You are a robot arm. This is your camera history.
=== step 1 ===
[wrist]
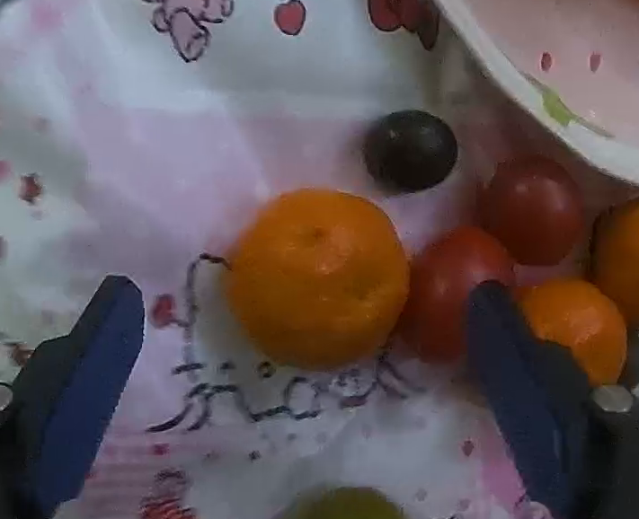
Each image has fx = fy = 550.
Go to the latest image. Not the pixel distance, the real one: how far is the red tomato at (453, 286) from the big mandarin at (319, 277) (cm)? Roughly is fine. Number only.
4
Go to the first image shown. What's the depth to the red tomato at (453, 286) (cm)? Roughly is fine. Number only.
14
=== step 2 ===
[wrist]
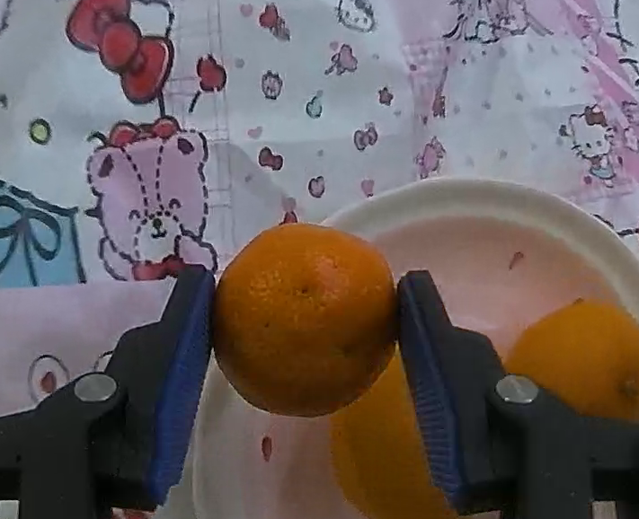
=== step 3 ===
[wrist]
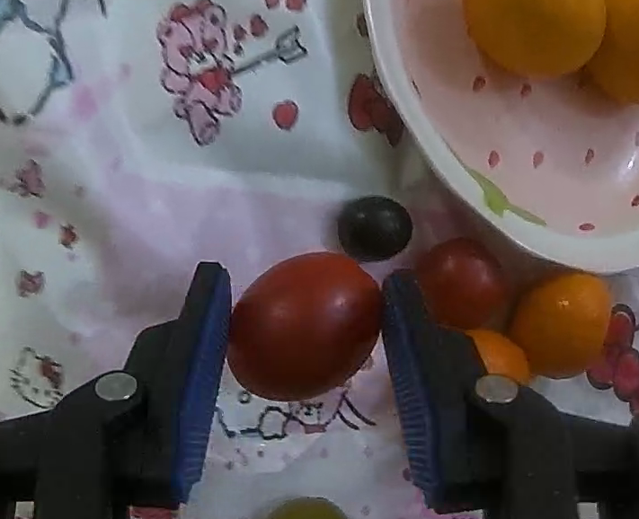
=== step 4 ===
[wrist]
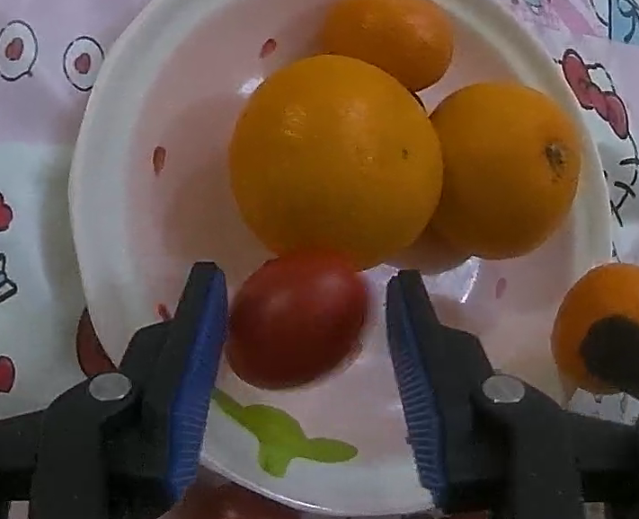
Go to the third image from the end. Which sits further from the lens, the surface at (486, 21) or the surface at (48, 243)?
surface at (486, 21)
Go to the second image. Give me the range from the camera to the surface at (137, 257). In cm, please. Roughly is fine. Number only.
18
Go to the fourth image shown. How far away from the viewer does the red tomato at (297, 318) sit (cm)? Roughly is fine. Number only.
12
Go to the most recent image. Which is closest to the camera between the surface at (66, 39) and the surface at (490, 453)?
surface at (490, 453)
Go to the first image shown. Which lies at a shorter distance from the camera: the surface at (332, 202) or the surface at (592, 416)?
surface at (592, 416)
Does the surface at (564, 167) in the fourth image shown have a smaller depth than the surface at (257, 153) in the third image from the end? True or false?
True
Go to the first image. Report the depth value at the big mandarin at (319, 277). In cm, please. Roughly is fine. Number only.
12
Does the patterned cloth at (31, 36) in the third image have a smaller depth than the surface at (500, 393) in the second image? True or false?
False
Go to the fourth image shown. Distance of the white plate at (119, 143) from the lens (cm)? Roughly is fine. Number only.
15
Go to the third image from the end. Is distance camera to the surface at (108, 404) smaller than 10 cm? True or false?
True
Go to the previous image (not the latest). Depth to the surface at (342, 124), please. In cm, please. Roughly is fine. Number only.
19
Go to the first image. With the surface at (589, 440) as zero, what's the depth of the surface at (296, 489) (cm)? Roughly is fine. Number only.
7
